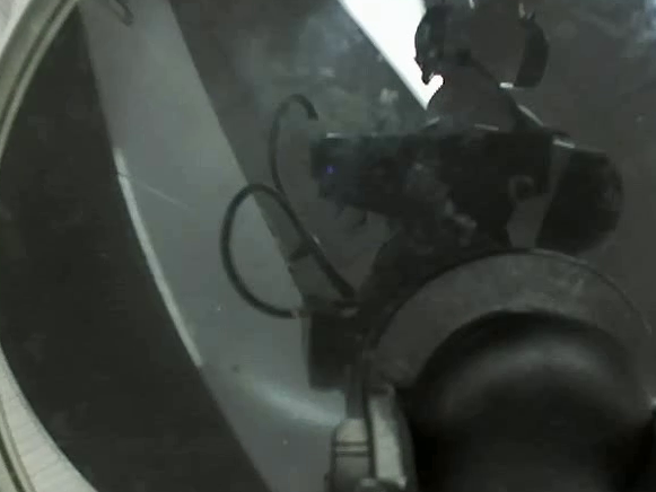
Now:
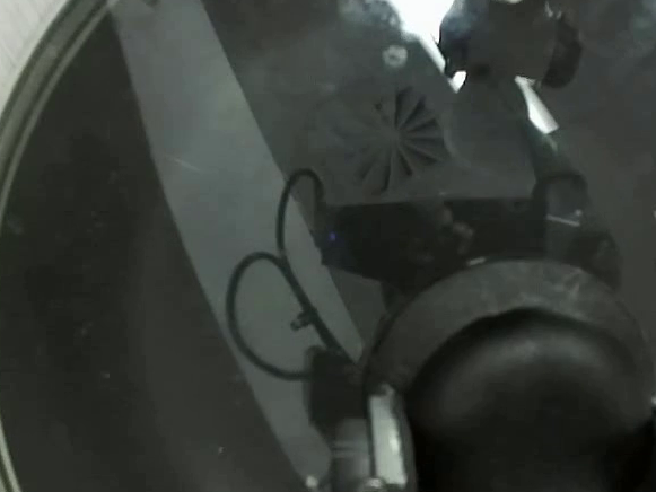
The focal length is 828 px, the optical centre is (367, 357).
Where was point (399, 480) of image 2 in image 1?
moved
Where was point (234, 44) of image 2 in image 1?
[160, 4]
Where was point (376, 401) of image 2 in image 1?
moved
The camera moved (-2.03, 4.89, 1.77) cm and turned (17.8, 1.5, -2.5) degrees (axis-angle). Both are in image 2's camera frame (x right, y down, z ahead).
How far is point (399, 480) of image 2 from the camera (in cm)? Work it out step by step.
In image 1: it moved, so can't triangulate
Depth by eye: about 13.1 cm
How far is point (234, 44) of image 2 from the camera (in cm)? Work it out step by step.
In image 1: (160, 4)
Lens distortion: small
Corrected for the turn = (160, 4) rotated by (-17.8, -1.5, 2.5) degrees = (163, 271)
Parallax in y = 271 - 44 = 227 px
Pixels from centre = 271 - 357 = -86 px
Depth = (focal length * move down - pixels from centre * move ahead) / parallax = (828 * 4.89 - (-86) * 1.77) / 227 = (4048.92 - (-152.22)) / 227 = 4201.14 / 227 = 18.5 cm
